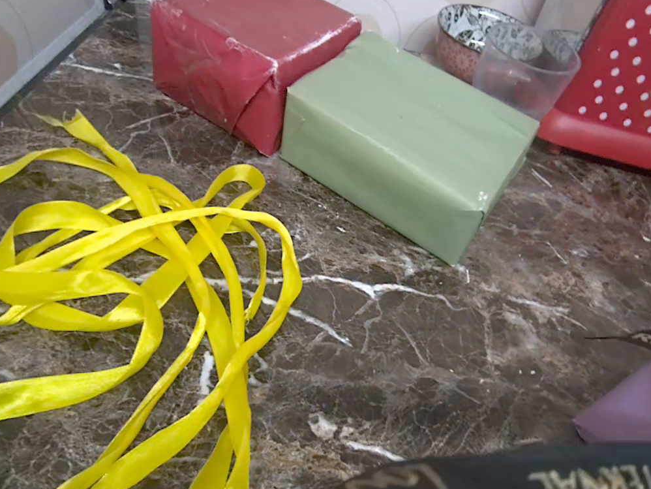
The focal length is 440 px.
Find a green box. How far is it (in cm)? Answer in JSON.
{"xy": [413, 144], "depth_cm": 31.6}
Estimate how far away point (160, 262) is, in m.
0.297
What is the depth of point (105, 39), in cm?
45.0
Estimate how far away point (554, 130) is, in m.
0.432
